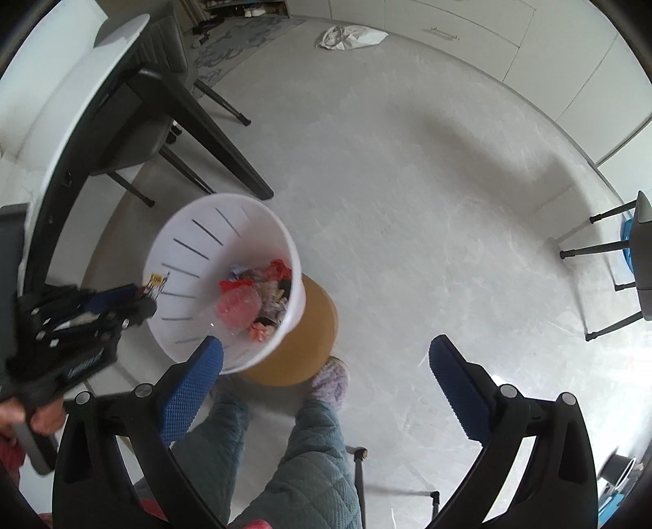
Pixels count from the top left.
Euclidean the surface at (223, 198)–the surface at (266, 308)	23 centimetres
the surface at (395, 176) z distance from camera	86 centimetres
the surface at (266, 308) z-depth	48 centimetres
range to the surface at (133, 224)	96 centimetres
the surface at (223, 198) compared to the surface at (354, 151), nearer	the surface at (223, 198)
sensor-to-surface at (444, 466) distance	66 centimetres
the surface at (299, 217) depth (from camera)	87 centimetres
